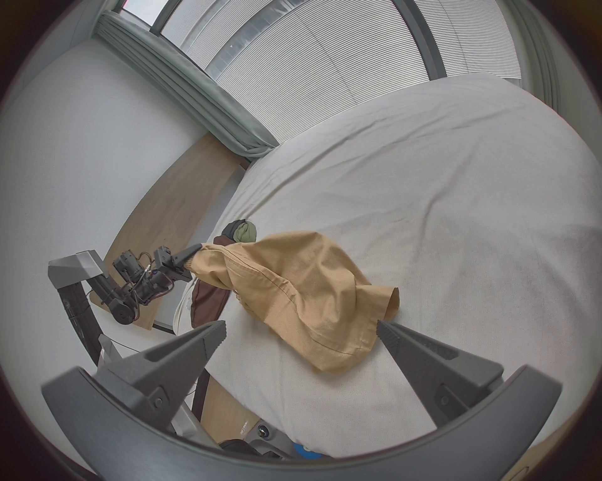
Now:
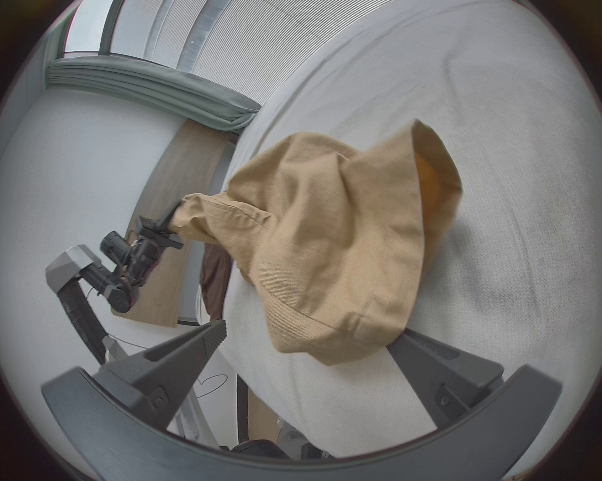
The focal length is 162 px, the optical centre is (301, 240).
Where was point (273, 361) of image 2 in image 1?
[265, 376]
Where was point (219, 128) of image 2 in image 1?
[236, 152]
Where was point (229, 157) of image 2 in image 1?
[236, 180]
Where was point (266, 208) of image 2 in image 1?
[282, 273]
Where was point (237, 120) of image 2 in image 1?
[253, 149]
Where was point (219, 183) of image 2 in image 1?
[221, 205]
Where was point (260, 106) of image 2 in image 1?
[277, 144]
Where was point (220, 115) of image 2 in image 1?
[240, 140]
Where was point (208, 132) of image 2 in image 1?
[223, 151]
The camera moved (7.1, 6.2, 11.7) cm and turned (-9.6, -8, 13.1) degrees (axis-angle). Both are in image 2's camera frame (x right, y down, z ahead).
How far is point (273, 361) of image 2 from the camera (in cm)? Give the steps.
Match in image 1: (265, 376)
Lens distortion: too large to triangulate
Estimated depth ≈ 21.4 cm
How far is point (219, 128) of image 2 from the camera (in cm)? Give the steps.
Match in image 1: (236, 152)
Lens distortion: too large to triangulate
Estimated depth ≈ 102.3 cm
